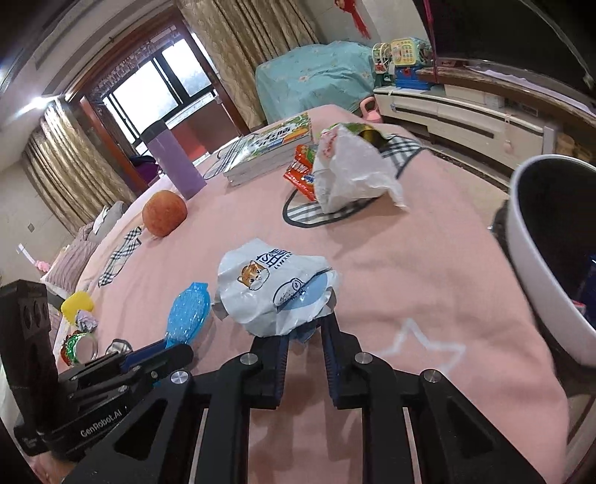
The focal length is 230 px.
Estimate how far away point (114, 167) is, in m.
1.669
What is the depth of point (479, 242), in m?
0.123
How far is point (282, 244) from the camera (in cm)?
21.6
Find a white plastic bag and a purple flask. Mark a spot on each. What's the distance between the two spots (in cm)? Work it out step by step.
White plastic bag: pixel (272, 289), depth ≈ 9.2 cm
Purple flask: pixel (164, 146), depth ≈ 36.8 cm
Offset in the image plane ≈ 35.9 cm
Depth offset = 36.8 - 9.2 = 27.6 cm
Straight-line distance = sqrt(offset in the image plane^2 + depth offset^2) = sqrt(35.9^2 + 27.6^2) = 45.3 cm
